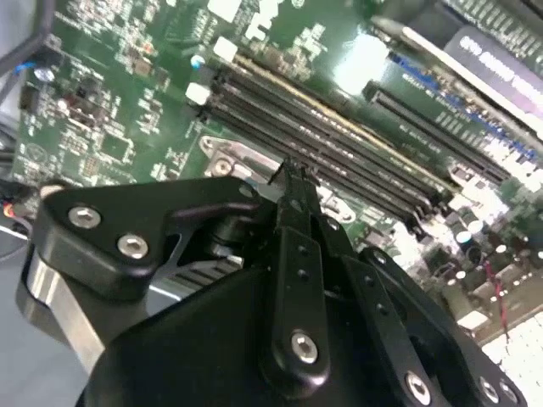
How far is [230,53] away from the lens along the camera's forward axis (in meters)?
0.138

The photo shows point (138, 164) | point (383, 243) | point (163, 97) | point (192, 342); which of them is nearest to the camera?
point (192, 342)

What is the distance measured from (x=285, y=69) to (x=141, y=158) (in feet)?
0.312

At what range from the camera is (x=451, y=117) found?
170mm

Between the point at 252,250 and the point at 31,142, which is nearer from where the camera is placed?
the point at 252,250

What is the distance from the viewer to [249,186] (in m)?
0.115

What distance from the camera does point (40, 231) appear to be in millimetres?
68

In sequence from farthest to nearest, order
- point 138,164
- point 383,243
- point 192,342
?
point 383,243
point 138,164
point 192,342

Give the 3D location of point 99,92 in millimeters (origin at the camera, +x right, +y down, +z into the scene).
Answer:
(-87, -56, 172)

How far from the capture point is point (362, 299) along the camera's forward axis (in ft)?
0.274

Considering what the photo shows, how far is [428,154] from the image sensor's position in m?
0.182

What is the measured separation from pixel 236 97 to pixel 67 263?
12.1cm

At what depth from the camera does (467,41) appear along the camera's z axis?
0.090 metres

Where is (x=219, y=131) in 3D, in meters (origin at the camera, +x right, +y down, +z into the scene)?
(-0.027, -0.038, 0.180)

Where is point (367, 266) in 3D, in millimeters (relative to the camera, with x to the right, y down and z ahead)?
(29, 19, 99)

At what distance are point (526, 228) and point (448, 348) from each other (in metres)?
0.164

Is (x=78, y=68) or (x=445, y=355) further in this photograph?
(x=78, y=68)

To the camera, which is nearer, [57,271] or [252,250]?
[57,271]

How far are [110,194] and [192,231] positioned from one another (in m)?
0.024

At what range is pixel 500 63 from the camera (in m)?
0.092

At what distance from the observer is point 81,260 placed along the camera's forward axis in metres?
0.066

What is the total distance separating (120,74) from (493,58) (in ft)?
0.513

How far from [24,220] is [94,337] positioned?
185 mm
